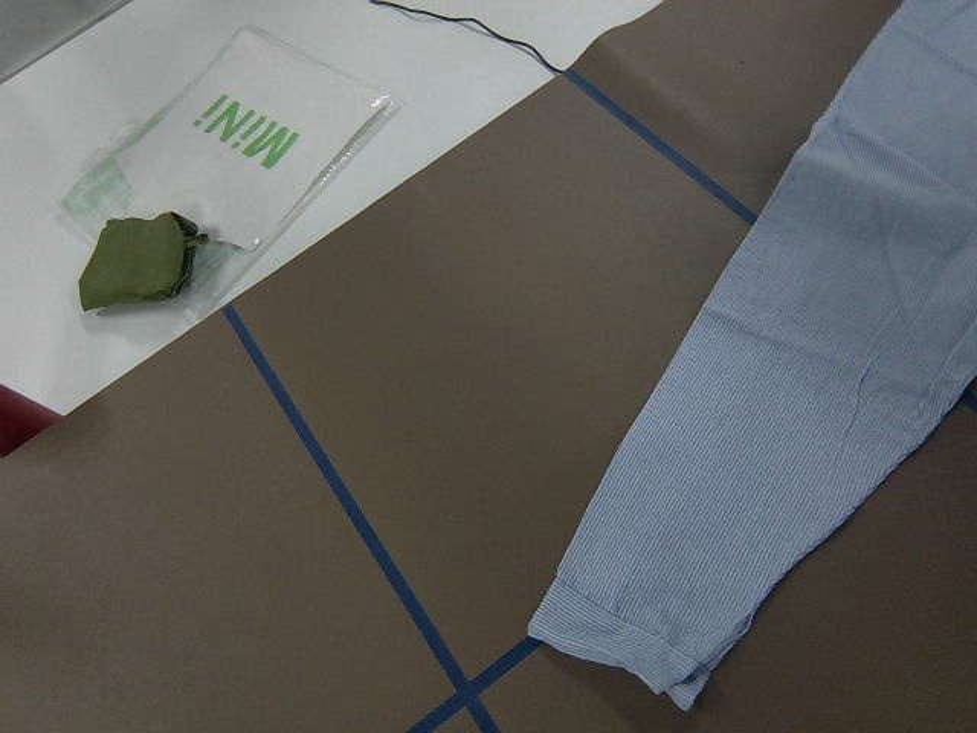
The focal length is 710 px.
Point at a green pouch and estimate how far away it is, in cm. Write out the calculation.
Location: (141, 263)
Edges: (86, 267), (195, 251)
Apparent size = √((195 - 86)² + (267 - 251)²) = 110 px
Actual size ≈ 12.2 cm
Depth = focal length × actual size / apparent size = 710 × 12.2 / 110 = 78.7 cm
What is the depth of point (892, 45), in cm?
64.0
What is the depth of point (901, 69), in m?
0.625
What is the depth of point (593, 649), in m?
0.459
